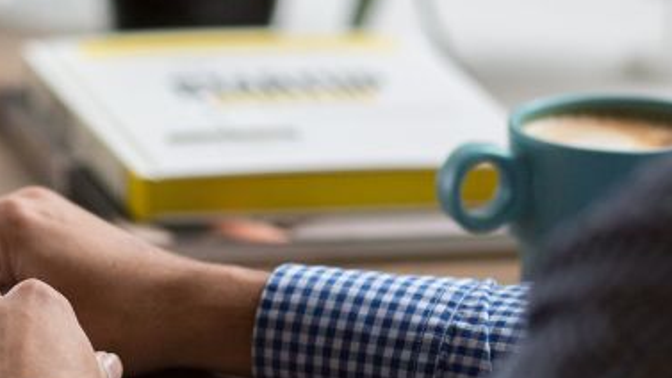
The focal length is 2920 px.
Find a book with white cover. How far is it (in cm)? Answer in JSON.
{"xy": [261, 118], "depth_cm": 119.9}
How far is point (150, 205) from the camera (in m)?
1.14
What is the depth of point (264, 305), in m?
1.01
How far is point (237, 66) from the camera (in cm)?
126.1
